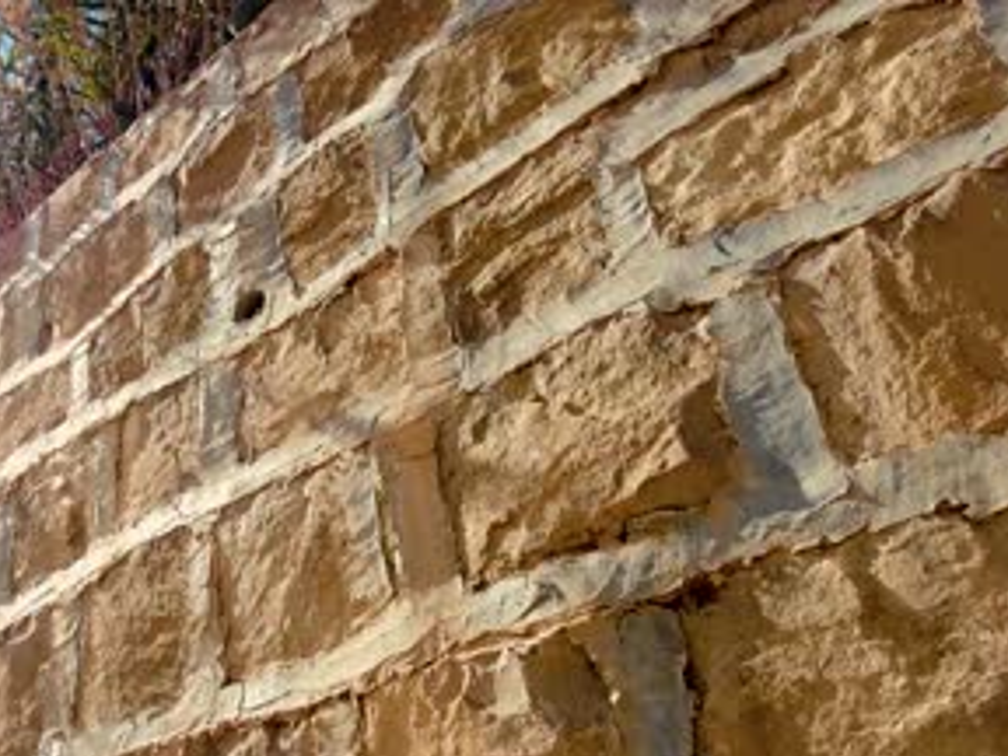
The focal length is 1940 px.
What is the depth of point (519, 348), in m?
2.225
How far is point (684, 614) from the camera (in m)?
1.956
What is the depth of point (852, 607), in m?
1.850
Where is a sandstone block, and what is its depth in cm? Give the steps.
Position in the image: (589, 446)
Endpoints: (460, 519), (715, 369)
Apparent size = sqrt((715 - 460)^2 + (519 - 369)^2) = 296 px
Physical size ≈ 32.0 cm
Distance = focal length * physical size / apparent size = 1940 * 32.0 / 296 = 209.7 cm
